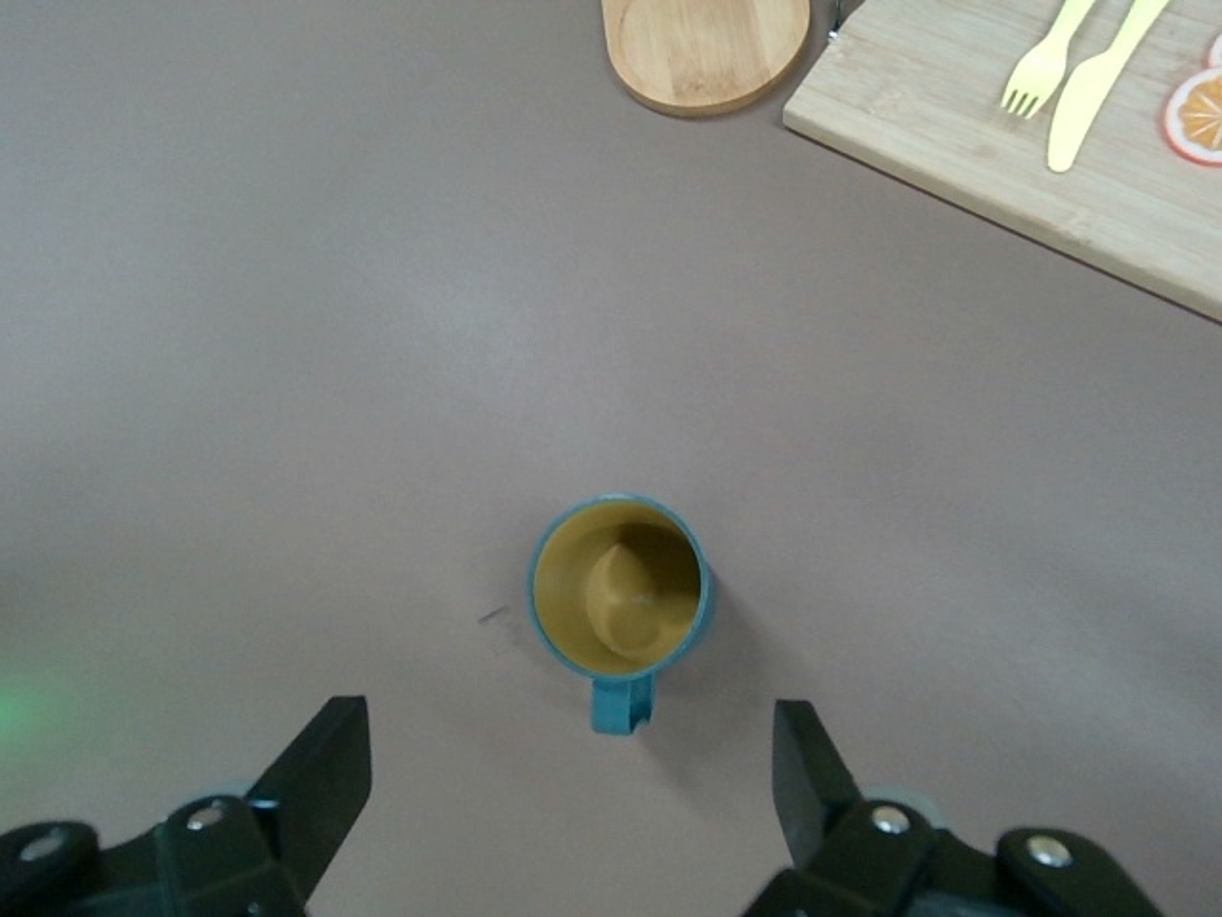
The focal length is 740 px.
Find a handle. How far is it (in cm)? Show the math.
Position in the image: (621, 705)
Opposite edges: (623, 681), (623, 734)
Size in pixels = 734 - 681 = 53 px
Physical size ~ 2.4 cm
Distance = focal length * physical size / size in pixels = 740 * 2.4 / 53 = 33.5 cm
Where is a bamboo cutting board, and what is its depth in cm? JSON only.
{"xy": [902, 94], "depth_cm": 45.0}
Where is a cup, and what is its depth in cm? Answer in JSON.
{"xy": [621, 577], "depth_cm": 42.8}
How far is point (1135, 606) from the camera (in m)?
0.372
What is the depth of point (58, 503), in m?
0.523
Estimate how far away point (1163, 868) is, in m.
0.343
